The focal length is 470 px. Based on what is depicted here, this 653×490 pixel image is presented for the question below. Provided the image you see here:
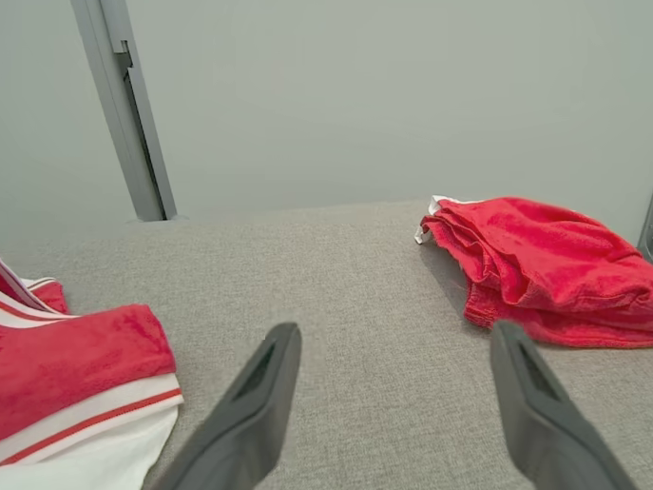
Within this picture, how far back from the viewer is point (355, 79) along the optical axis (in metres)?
0.778

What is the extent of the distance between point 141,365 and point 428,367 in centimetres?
14.9

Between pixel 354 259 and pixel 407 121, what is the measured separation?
0.499 m

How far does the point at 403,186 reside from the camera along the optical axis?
2.823 ft

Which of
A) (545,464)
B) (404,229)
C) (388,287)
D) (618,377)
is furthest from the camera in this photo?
(404,229)

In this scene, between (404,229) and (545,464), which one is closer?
(545,464)

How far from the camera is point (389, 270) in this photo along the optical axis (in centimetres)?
35.9

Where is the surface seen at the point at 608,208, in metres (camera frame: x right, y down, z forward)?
(0.587, -0.078, 0.928)

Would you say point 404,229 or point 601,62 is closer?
point 404,229

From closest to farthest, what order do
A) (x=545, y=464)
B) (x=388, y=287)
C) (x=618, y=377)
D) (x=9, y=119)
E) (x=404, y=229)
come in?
(x=545, y=464), (x=618, y=377), (x=388, y=287), (x=404, y=229), (x=9, y=119)

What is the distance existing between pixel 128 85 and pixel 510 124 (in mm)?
625

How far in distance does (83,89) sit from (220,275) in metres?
0.535

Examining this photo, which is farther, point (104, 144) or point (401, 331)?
point (104, 144)

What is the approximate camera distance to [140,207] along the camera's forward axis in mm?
835

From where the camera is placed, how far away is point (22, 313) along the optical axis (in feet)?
0.874

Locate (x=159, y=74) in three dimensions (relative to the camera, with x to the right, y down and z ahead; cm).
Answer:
(-24.4, -24.8, 75.3)

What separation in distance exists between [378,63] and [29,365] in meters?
0.680

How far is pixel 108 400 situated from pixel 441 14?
73.3 centimetres

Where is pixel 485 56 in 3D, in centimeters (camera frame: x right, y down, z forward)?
(26.1, -31.0, 78.0)

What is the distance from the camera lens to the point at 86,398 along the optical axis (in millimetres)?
219

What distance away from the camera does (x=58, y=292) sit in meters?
0.334

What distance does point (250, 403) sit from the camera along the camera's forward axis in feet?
0.265

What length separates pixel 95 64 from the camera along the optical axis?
738 millimetres
